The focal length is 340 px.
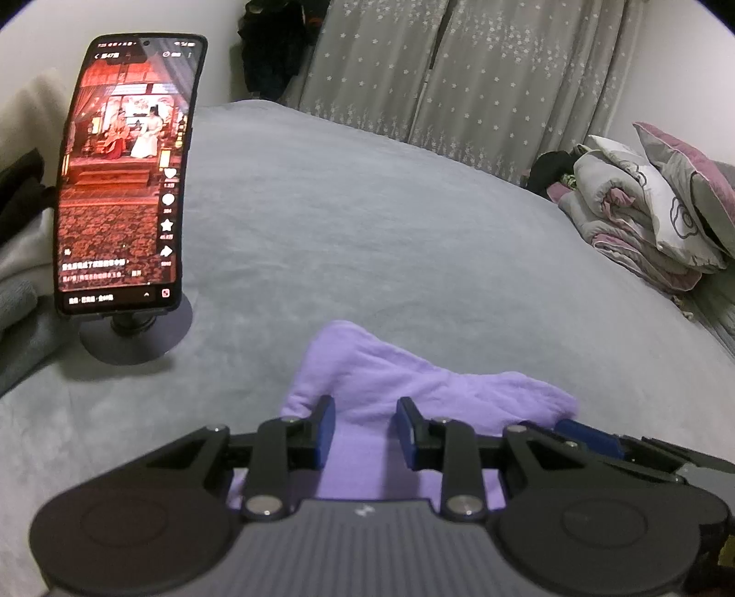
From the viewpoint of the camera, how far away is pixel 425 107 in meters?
1.939

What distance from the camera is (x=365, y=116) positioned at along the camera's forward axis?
6.732ft

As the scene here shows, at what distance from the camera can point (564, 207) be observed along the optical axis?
3.793 feet

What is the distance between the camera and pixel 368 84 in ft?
6.279

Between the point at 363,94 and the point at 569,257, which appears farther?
the point at 363,94

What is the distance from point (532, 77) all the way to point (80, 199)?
2.516 meters

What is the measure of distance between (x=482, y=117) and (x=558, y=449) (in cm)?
240.4

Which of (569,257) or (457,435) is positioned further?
(569,257)

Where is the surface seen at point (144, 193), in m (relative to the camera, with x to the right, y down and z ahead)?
(-0.113, -0.067, 0.142)

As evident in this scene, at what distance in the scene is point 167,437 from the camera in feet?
0.462

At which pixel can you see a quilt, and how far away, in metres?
[643,215], 0.743 metres

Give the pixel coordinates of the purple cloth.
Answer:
(413,391)

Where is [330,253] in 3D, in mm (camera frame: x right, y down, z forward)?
(-32, -67, 325)

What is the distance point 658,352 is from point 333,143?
888mm

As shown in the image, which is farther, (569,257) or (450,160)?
(450,160)

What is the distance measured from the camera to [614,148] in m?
0.890

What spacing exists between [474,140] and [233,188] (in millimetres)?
2113

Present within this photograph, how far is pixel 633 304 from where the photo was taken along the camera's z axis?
1.762 feet

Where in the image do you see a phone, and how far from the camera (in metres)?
(123, 174), 0.133 metres

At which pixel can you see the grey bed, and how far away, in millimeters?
(367, 239), 375 millimeters

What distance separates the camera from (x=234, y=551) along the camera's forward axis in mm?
48
